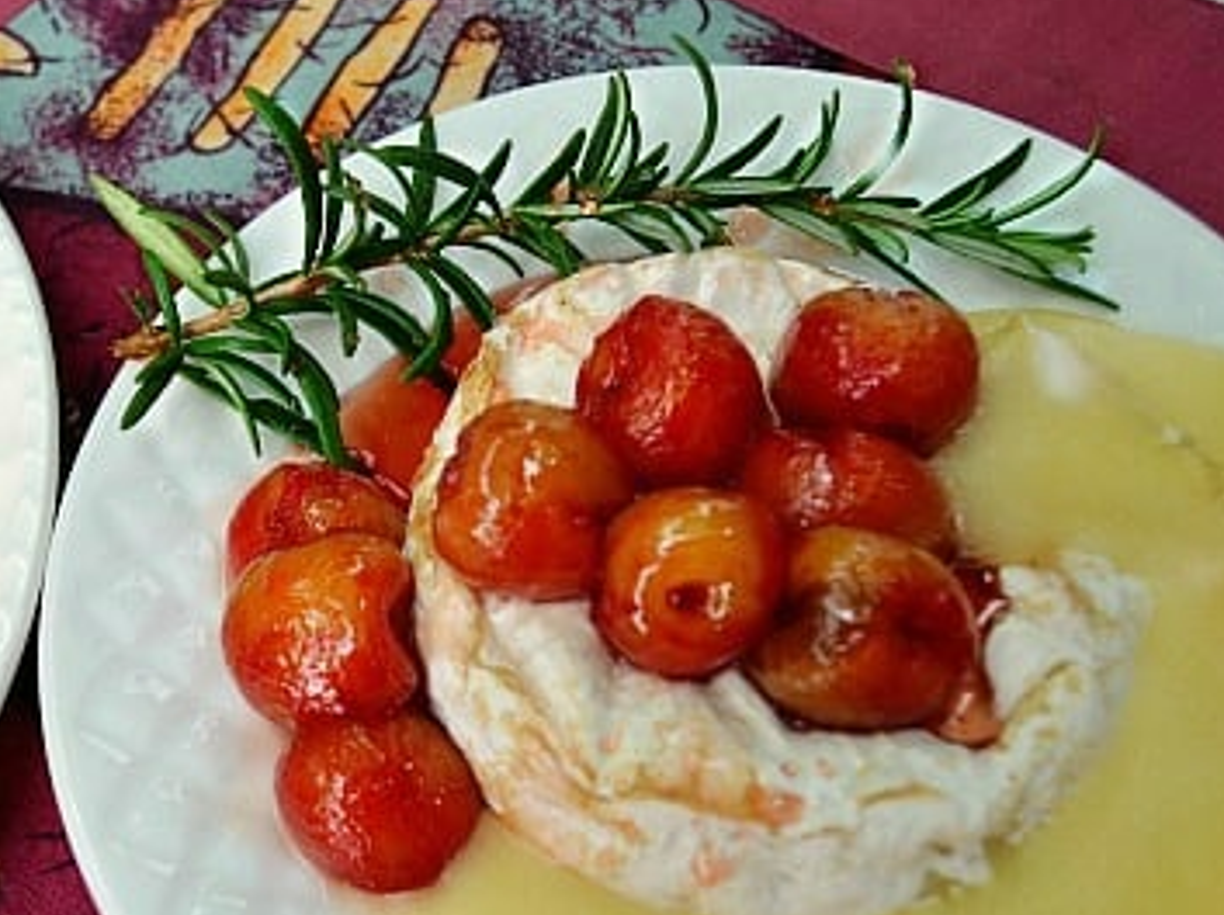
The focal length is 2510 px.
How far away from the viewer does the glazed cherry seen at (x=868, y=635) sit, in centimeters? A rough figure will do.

29

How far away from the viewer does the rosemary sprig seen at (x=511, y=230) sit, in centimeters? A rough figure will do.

35

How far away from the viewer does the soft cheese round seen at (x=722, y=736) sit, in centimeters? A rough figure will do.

30

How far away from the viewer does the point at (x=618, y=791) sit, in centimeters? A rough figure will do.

30

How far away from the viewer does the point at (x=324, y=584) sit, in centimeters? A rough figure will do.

31

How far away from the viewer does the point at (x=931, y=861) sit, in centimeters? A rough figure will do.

30

